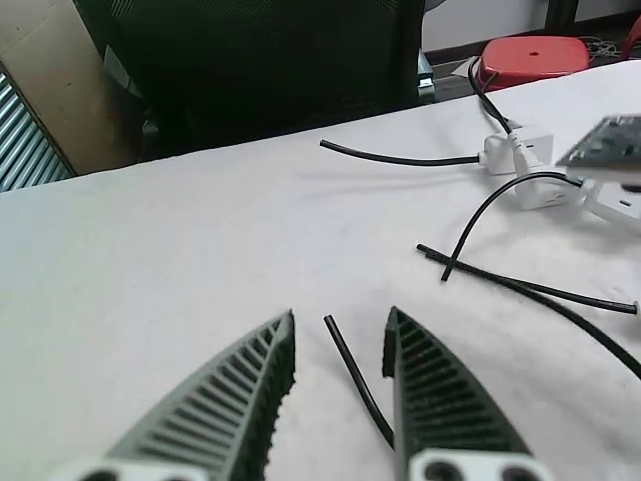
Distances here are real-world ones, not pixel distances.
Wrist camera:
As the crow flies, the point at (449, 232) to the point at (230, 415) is 26.3 centimeters.
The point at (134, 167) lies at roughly 46.6 centimeters from the camera.
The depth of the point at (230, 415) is 8.9 centimeters.
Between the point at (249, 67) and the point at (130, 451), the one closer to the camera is the point at (130, 451).
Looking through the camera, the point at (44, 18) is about 106.6 centimeters away.
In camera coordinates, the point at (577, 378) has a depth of 23.2 centimeters.
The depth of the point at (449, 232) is 32.5 centimeters.
